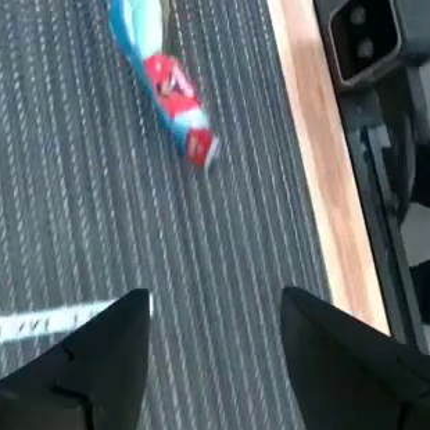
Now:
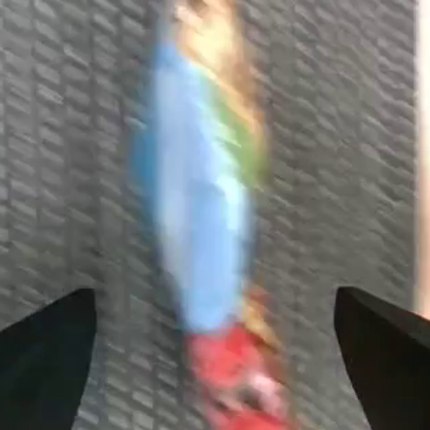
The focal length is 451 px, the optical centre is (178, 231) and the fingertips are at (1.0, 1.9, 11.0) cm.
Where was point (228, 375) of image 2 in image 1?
[161, 78]
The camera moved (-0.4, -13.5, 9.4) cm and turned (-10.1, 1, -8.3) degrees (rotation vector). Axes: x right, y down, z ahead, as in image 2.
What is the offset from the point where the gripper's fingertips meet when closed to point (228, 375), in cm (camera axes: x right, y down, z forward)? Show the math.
Same point in image 1: (161, 78)
Lens distortion: small
Without the rotation = (161, 78) rotated by (10.1, -1, 8.3) degrees = (182, -19)
Parallax in y = -19 − 375 = -394 px
Pixels from centre = -19 − 231 = -250 px
Depth = (focal length × move down − pixels from centre × move ahead) / parallax = (451 × (-13.5) − (-250) × 9.4) / (-394) = (-6088.5 − (-2350)) / (-394) = -3738.5 / (-394) = 9.5 cm
Right of the camera = (x − centre x) × depth / focal length = (228 − 178) × 9.5 / 451 = 1.1 cm
Down from the camera = (y − centre y) × depth / focal length = (375 − 231) × 9.5 / 451 = 3.0 cm
Offset = (right, down, depth) − fingertips = (1.1, 3.0, 9.5) − (1.0, 1.9, 11.0) = (0.1, 1.1, -1.5) cm
Would the fingertips close on that exact spot? yes
